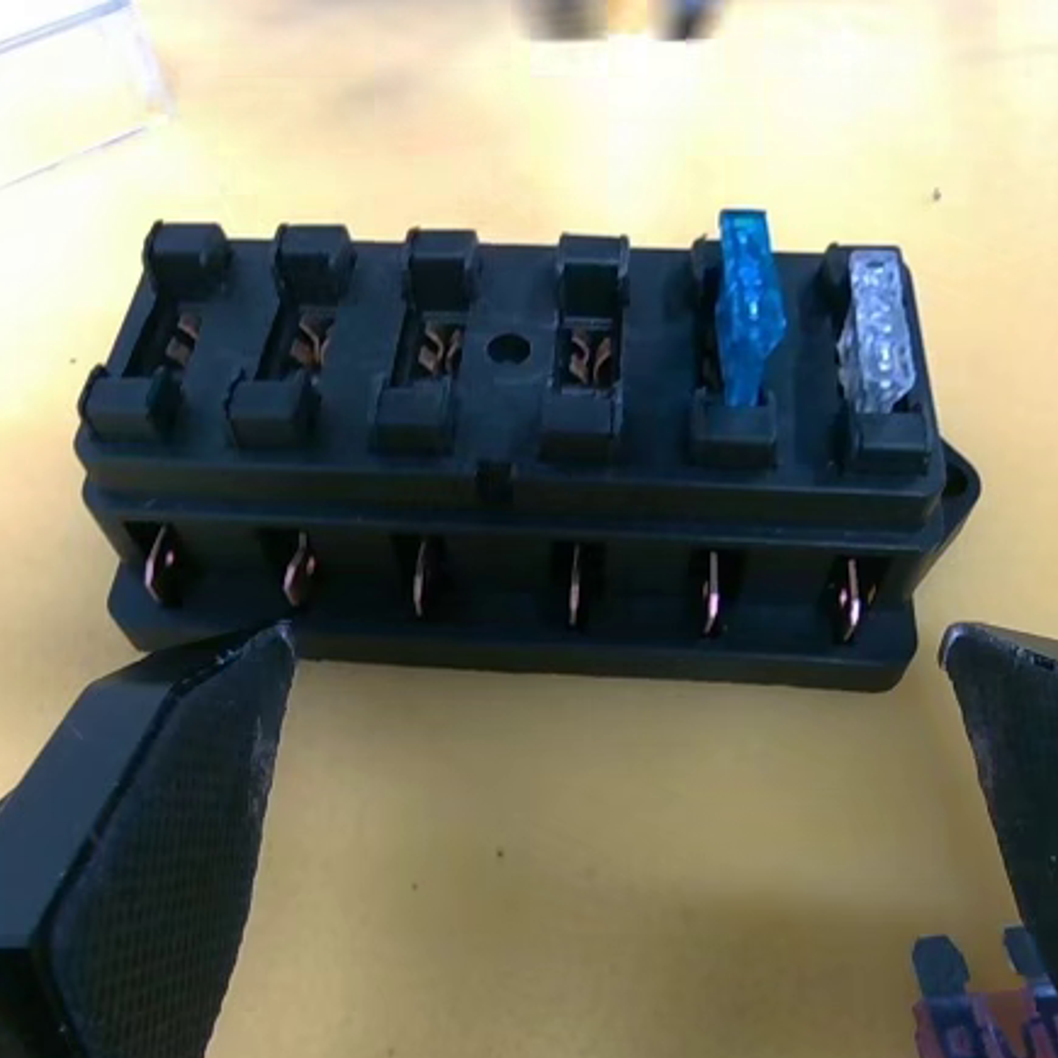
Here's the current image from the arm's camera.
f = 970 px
> For grasp planning, which is the physically smaller object: the blue fuse or the black fuse box at (441, 448)?
the blue fuse
> right or left: where does the black fuse box at (441, 448) have to go to get to the blue fuse?
right
